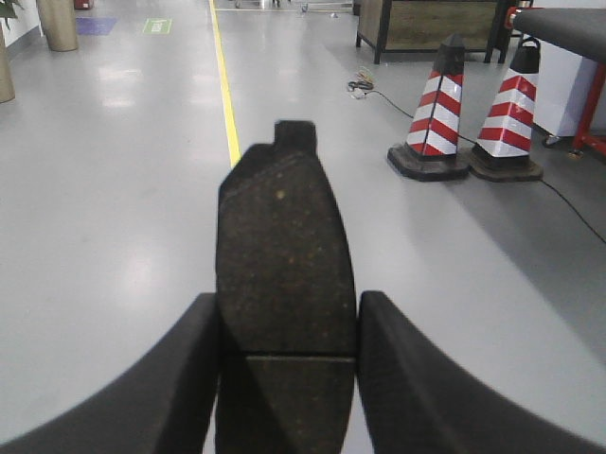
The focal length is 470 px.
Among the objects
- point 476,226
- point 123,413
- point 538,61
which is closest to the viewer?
point 123,413

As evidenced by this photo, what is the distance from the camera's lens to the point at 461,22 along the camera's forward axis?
4103 millimetres

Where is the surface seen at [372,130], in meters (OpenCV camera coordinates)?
(0.498, -0.464, 2.847)

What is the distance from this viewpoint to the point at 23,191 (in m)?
2.096

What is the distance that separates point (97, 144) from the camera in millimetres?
2539

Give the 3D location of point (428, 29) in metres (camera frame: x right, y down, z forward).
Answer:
(1.199, -1.549, 4.091)

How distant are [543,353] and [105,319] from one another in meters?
1.341

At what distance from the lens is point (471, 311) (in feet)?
5.097

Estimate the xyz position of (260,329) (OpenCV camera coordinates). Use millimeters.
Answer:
(-8, 32, 120)

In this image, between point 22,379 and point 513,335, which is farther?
point 513,335

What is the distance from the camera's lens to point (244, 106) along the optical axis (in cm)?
310.6

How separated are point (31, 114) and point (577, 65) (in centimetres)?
310.2

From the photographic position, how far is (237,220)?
12.6 centimetres

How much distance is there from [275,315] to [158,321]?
1.437 meters

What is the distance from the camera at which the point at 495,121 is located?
93.38 inches

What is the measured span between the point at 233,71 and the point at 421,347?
3.891 m

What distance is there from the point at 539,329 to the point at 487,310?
0.523ft

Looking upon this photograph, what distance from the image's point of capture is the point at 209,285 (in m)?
1.598

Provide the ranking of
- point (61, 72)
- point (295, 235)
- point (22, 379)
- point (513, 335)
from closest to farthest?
point (295, 235), point (22, 379), point (513, 335), point (61, 72)

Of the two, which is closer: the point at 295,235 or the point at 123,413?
the point at 123,413

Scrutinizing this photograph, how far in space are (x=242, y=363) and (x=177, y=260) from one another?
164.9 centimetres

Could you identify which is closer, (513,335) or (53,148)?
(513,335)

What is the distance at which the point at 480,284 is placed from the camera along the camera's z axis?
5.496ft
